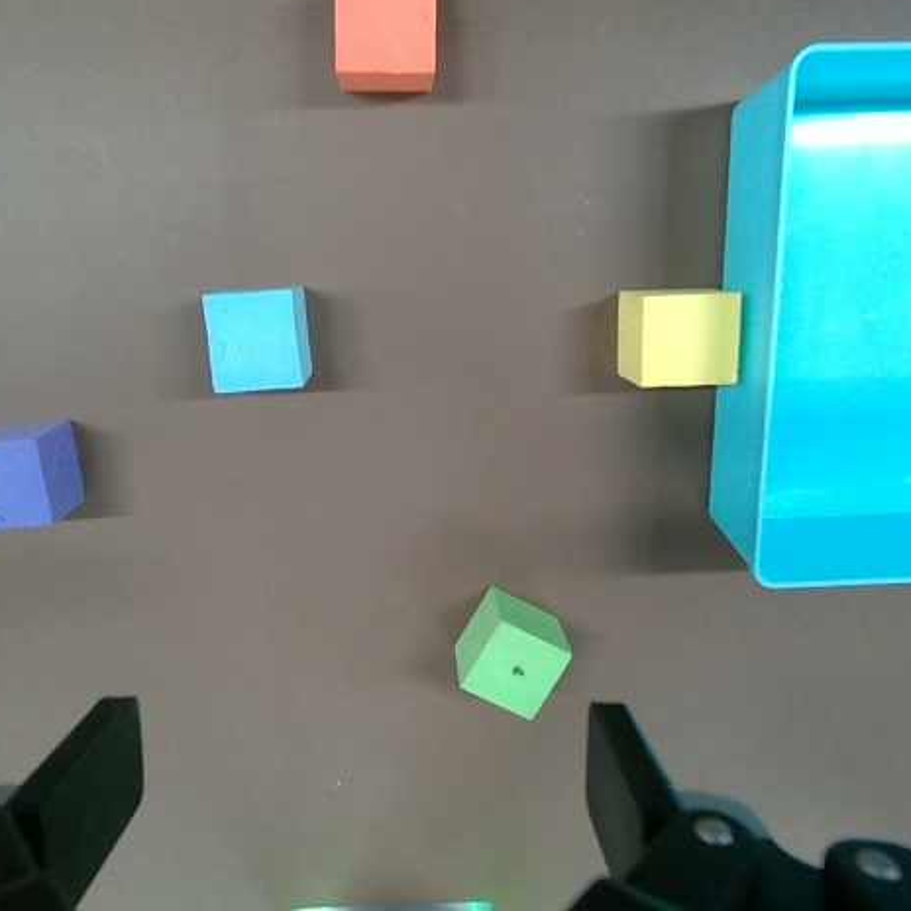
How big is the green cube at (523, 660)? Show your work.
True span ~ 8.2 cm
Opposite edges: (463, 630), (560, 678)
Apparent span = sqrt((560 - 463)**2 + (678 - 630)**2) = 108 px
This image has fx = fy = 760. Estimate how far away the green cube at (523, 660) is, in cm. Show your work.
Depth = focal length * true span / apparent span = 760 * 8.2 / 108 = 57.7 cm
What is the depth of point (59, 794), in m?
0.116
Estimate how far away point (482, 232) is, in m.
0.528
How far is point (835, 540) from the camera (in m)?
0.535
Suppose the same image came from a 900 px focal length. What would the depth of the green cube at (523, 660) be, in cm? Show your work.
Depth = focal length * true span / apparent span = 900 * 8.2 / 108 = 68.3 cm
